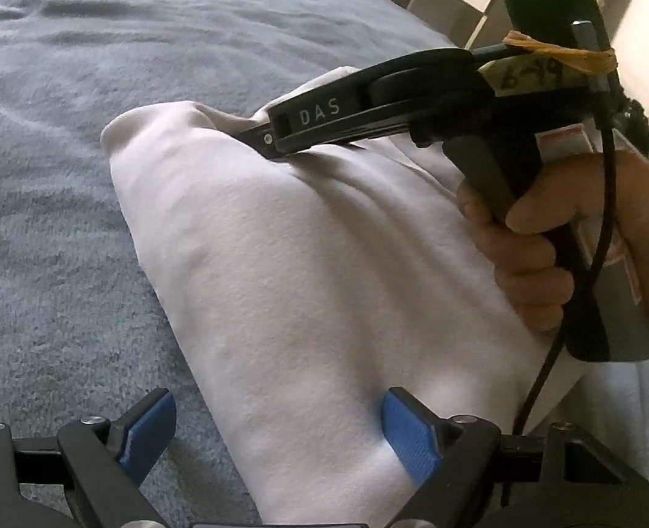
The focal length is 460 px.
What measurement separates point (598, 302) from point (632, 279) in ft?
0.062

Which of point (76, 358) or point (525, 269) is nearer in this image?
point (76, 358)

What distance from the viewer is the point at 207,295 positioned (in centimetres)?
15.4

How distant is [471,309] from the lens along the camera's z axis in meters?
0.189

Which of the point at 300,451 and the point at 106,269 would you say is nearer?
the point at 300,451

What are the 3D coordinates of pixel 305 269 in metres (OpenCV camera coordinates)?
(-0.007, 0.002, 0.160)

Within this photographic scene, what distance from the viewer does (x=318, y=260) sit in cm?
16.5

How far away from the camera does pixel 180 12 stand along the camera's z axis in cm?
41.1

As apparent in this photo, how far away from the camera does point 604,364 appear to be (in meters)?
0.289

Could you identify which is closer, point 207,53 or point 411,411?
point 411,411

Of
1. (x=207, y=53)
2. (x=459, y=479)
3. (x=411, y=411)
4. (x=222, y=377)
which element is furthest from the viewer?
(x=207, y=53)

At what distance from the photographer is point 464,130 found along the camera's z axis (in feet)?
0.533

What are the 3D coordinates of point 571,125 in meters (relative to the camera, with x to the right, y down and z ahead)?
(0.098, -0.055, 0.157)

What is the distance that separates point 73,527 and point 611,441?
301mm

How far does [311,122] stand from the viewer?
6.70 inches

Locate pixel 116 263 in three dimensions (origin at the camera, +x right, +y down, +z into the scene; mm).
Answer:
(-91, -1, 187)

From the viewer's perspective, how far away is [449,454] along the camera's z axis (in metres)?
0.087

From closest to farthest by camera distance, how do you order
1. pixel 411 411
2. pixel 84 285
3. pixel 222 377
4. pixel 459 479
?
pixel 459 479 → pixel 411 411 → pixel 222 377 → pixel 84 285

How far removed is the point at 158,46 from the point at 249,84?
3.56 inches

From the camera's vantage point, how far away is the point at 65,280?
6.74 inches

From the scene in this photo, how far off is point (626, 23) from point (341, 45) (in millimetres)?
1429

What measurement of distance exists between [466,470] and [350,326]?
0.275ft
